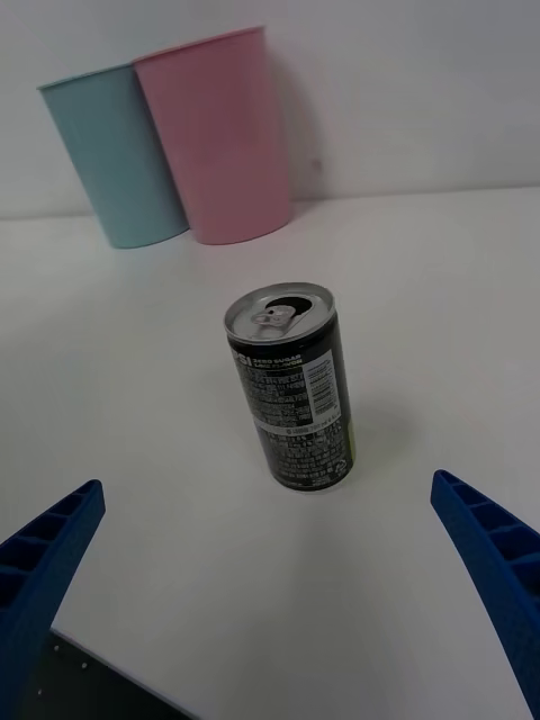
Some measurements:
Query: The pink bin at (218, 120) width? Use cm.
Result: Around 14.5 centimetres
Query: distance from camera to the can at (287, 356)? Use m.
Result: Around 0.187 metres
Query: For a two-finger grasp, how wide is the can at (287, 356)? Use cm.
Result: Around 4.7 centimetres
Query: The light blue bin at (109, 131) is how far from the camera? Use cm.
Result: Around 56.0 centimetres
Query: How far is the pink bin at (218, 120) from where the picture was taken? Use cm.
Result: Around 49.8 centimetres
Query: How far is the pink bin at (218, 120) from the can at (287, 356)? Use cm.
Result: Around 41.7 centimetres
